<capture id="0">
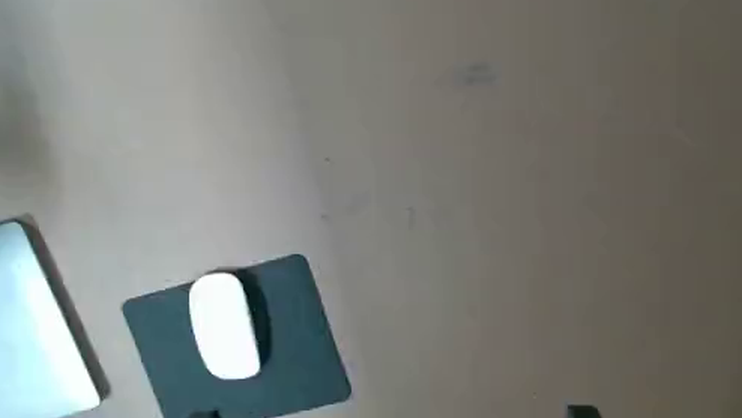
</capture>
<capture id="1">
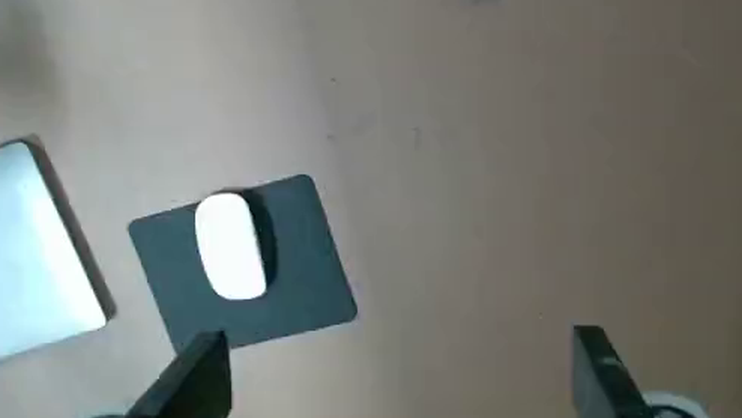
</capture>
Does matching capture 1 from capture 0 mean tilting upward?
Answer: no
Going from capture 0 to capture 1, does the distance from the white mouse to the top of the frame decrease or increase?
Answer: decrease
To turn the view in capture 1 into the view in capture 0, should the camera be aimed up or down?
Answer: up
